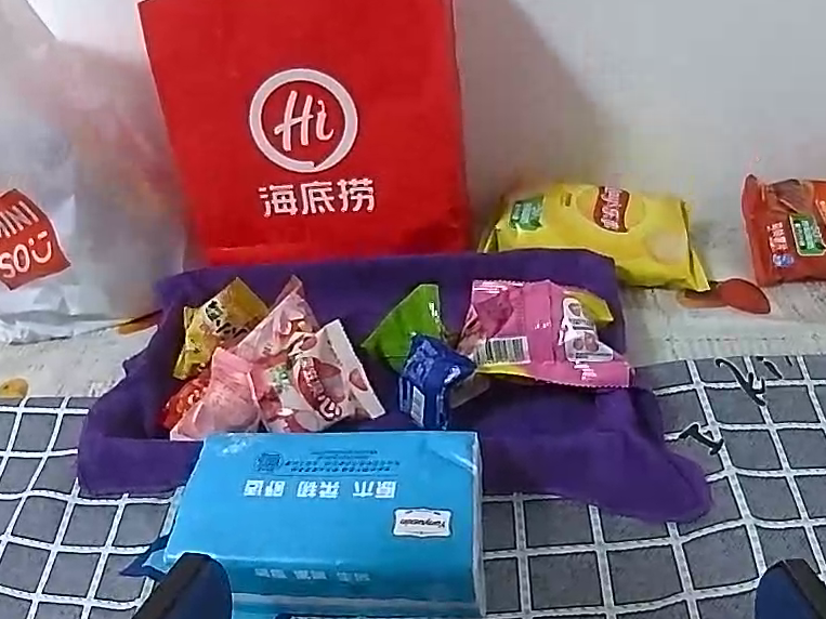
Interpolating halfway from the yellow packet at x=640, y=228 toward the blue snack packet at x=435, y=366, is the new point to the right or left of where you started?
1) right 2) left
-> 2
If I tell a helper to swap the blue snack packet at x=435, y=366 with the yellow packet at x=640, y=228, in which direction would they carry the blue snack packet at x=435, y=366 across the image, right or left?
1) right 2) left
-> 1
